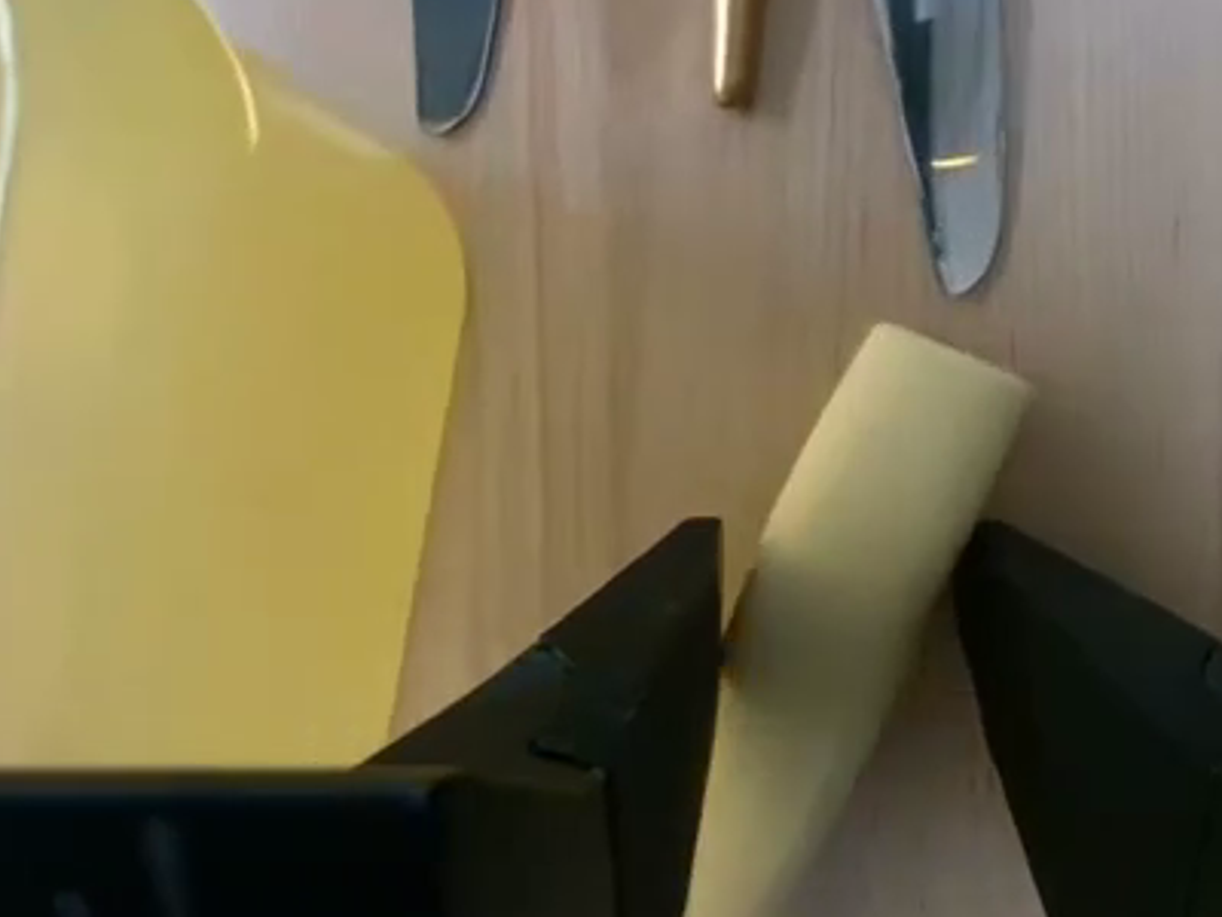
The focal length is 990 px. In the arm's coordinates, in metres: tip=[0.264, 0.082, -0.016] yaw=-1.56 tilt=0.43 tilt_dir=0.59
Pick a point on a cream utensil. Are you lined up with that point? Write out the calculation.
Cream utensil: at (850, 554)
Going straight down, the gripper lands at: (855, 565)
Offset right in the image ≈ 0.002 m
Offset up in the image ≈ 0.004 m
Image right, in the arm's axes = (cos(yaw), sin(yaw)) = (cos(-1.56), sin(-1.56)) = (0.011, -1.000)
Image up, in the arm's axes = (-sin(yaw), cos(yaw)) = (1.000, 0.011)
Move = offset right × image right + offset up × image up = 0.002 × (0.011, -1.000) + 0.004 × (1.000, 0.011) = (0.004, -0.002) m
Goal = tip + move = (0.264, 0.082) + (0.004, -0.002) = (0.268, 0.080) m
Length of the move = √(0.004² + (-0.002)²) = 0.004 m
Lined up (within 0.02 m)? 0.004 < 0.02, so yes
